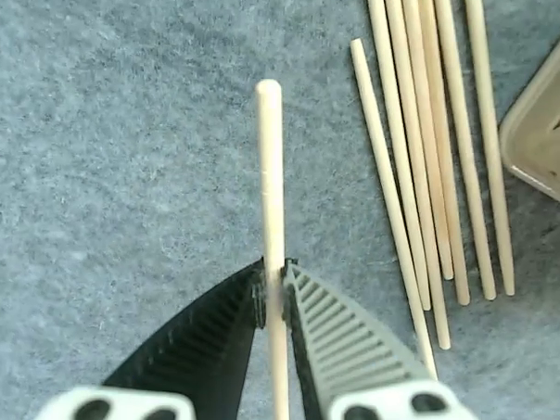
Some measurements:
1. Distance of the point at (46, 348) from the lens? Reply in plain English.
About 217mm.
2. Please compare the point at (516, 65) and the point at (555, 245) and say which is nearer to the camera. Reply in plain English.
That would be the point at (516, 65).
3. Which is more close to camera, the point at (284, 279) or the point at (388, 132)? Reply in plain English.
The point at (284, 279) sits closer.
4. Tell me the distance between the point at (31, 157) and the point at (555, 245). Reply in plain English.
It's about 245mm.
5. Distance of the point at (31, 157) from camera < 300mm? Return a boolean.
True
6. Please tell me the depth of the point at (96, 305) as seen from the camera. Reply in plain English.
About 208mm from the camera.
